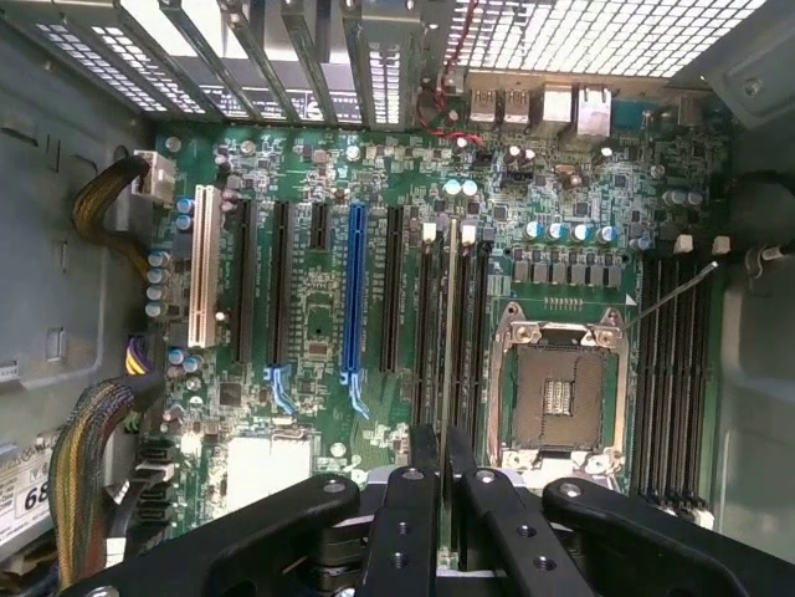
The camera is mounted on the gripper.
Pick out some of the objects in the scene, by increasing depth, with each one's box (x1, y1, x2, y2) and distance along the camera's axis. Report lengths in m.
1. red wire: [416, 0, 483, 144]; 0.247 m
2. white expansion slot: [189, 185, 222, 348]; 0.253 m
3. blue expansion slot: [342, 204, 369, 418]; 0.259 m
4. black RAM slot: [309, 203, 329, 251]; 0.260 m
5. black expansion slot: [231, 201, 258, 363]; 0.260 m
6. black RAM slot: [268, 201, 293, 367]; 0.261 m
7. black RAM slot: [380, 206, 404, 372]; 0.266 m
8. black RAM slot: [412, 244, 436, 424]; 0.268 m
9. black RAM slot: [447, 248, 472, 427]; 0.268 m
10. black RAM slot: [462, 241, 493, 447]; 0.269 m
11. green motherboard: [147, 102, 730, 534]; 0.269 m
12. black expansion slot: [631, 255, 714, 505]; 0.271 m

